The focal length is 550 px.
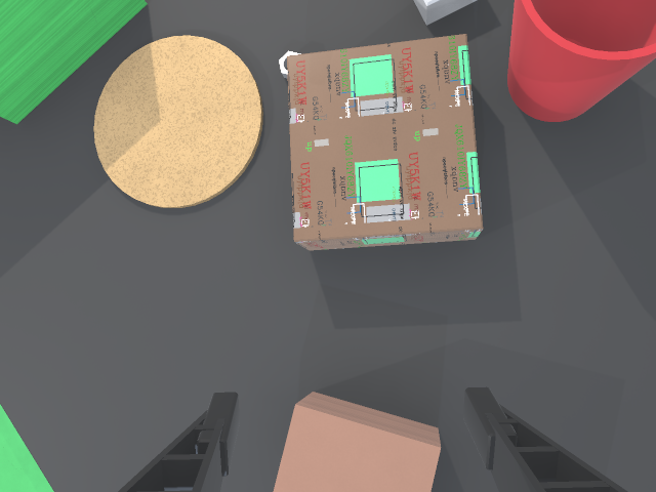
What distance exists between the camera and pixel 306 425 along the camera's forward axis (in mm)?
243

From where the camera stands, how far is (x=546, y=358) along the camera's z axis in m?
0.269

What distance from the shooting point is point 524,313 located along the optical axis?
27.3cm

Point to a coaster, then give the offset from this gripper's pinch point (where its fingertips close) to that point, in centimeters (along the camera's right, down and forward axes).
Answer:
(178, 122), offset (-9.1, -11.5, 15.3)

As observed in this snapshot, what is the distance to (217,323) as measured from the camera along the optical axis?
29.8 centimetres

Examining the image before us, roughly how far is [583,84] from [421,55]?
2.89 inches

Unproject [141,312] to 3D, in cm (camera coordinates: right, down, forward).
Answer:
(-10.3, 3.7, 30.6)

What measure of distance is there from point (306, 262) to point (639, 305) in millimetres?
164

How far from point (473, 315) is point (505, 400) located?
0.043 metres

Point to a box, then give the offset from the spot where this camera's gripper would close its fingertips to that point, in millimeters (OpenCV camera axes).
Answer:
(383, 145), offset (19, -92, 97)

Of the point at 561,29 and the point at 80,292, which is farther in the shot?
the point at 80,292

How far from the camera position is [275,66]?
1.018 ft

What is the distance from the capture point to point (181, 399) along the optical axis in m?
0.296

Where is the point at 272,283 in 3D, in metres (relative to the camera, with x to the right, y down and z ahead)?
(-0.030, 0.020, 0.296)

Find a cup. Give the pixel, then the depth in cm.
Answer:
(569, 69), 20.8 cm

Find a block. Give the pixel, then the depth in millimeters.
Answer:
(356, 450), 239 millimeters

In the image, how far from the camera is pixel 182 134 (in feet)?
1.018

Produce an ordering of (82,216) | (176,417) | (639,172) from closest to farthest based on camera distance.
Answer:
1. (639,172)
2. (176,417)
3. (82,216)

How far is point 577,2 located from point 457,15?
0.062 metres

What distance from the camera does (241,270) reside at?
0.982 feet

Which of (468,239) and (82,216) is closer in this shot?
(468,239)
